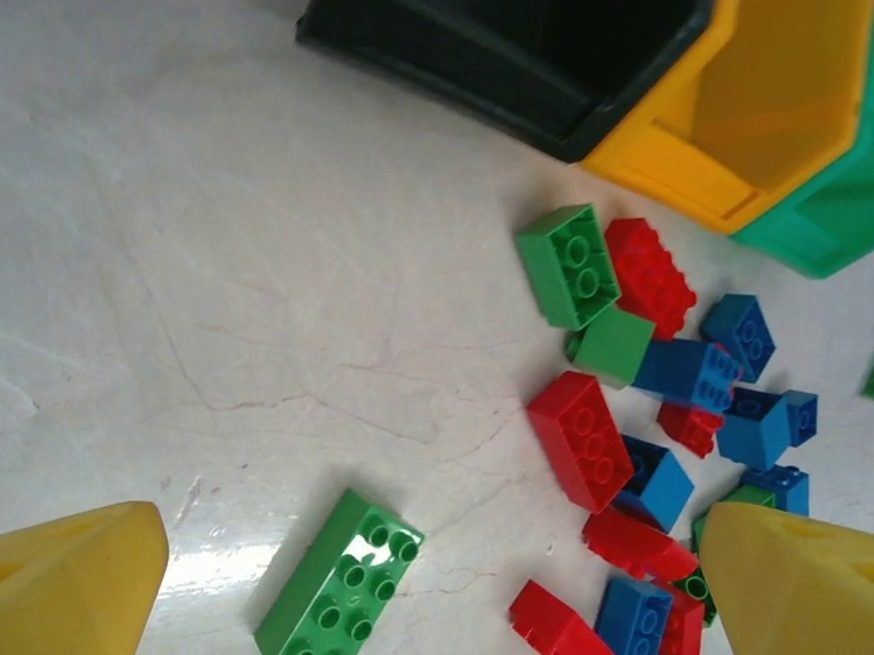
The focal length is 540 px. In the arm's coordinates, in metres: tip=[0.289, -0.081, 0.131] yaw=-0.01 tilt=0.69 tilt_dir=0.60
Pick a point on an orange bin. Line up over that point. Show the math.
Orange bin: at (766, 97)
Spot straight below the gripper: (247, 409)
Error right in the image ≈ 0.254 m
Error up in the image ≈ 0.139 m
Image right, in the arm's axes = (cos(yaw), sin(yaw)) = (cos(-0.01), sin(-0.01)) = (1.000, -0.010)
Image up, in the arm's axes = (-sin(yaw), cos(yaw)) = (0.010, 1.000)
Move = error right × image right + error up × image up = 0.254 × (1.000, -0.010) + 0.139 × (0.010, 1.000) = (0.255, 0.136) m
Goal = tip + move = (0.289, -0.081) + (0.255, 0.136) = (0.544, 0.055) m
Length of the move = √(0.255² + 0.136²) = 0.289 m
Already lined up (within 0.02 m)? 0.289 ≥ 0.02, so no
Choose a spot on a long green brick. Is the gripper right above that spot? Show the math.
Long green brick: at (339, 573)
Spot straight below the gripper: (247, 409)
Error right in the image ≈ 0.025 m
Error up in the image ≈ -0.060 m
Image right, in the arm's axes = (cos(yaw), sin(yaw)) = (cos(-0.01), sin(-0.01)) = (1.000, -0.010)
Image up, in the arm's axes = (-sin(yaw), cos(yaw)) = (0.010, 1.000)
Move = error right × image right + error up × image up = 0.025 × (1.000, -0.010) + (-0.060) × (0.010, 1.000) = (0.024, -0.060) m
Goal = tip + move = (0.289, -0.081) + (0.024, -0.060) = (0.313, -0.141) m
Length of the move = √(0.024² + (-0.060)²) = 0.065 m
Lined up (within 0.02 m)? 0.065 ≥ 0.02, so no
